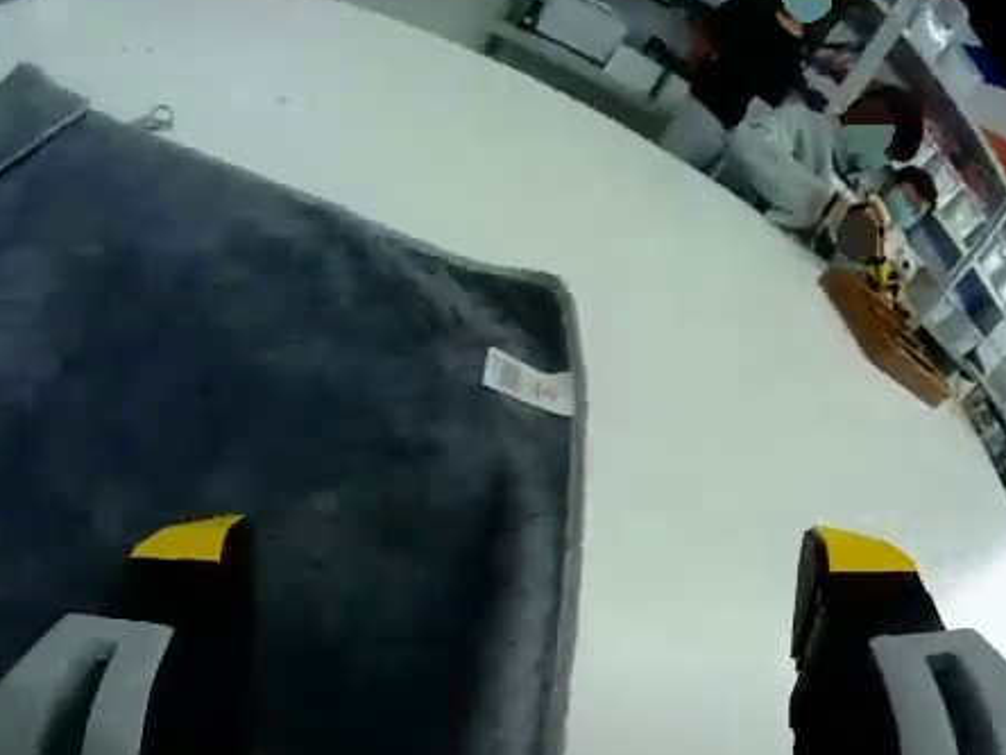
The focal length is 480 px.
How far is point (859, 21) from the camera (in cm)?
164.1
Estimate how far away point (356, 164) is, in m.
0.354
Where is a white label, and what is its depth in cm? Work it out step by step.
Location: (513, 377)
Edges: (485, 368), (571, 396)
Size in the image = √((571 − 485)² + (396 − 368)²) = 90 px
Physical size ≈ 5.2 cm
Distance from the camera = focal length × physical size / size in the image = 480 × 5.2 / 90 = 27.7 cm
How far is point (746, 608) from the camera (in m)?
0.208
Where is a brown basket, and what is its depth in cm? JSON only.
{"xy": [884, 338], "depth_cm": 64.4}
